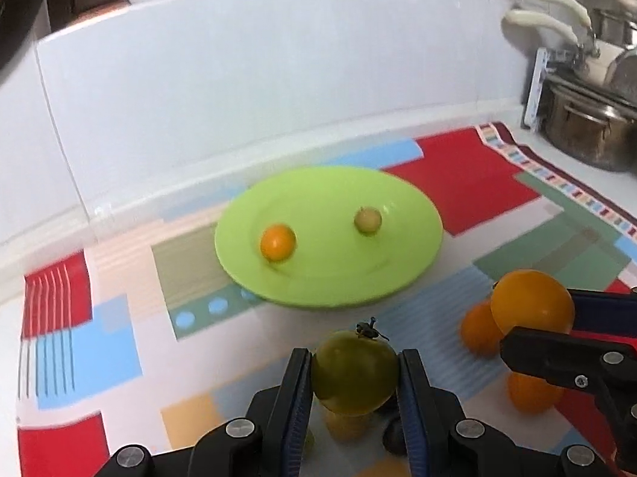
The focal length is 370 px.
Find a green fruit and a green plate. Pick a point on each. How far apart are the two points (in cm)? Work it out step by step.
Green fruit: pixel (353, 368), depth ≈ 10.5 cm
Green plate: pixel (336, 265), depth ≈ 32.8 cm
Gap across the image ≈ 3.3 cm
Depth gap = 32.8 - 10.5 = 22.3 cm
Total distance = √(gap across the image² + depth gap²) = √(3.3² + 22.3²) = 22.5 cm
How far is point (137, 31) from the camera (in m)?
0.250
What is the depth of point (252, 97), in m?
0.362
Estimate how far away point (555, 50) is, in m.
0.513
